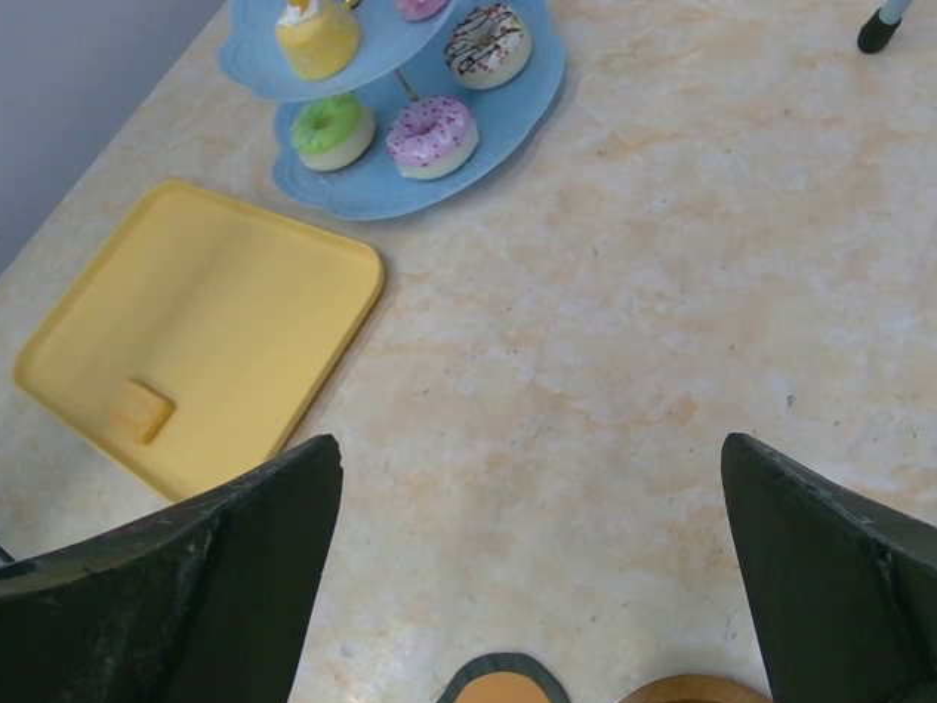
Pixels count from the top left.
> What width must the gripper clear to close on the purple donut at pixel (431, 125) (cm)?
6.6
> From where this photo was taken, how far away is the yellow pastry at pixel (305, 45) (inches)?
16.3
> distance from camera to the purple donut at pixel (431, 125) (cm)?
47.1
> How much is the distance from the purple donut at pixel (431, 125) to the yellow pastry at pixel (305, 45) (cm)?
9.7
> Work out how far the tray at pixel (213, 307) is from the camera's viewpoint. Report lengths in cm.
50.7
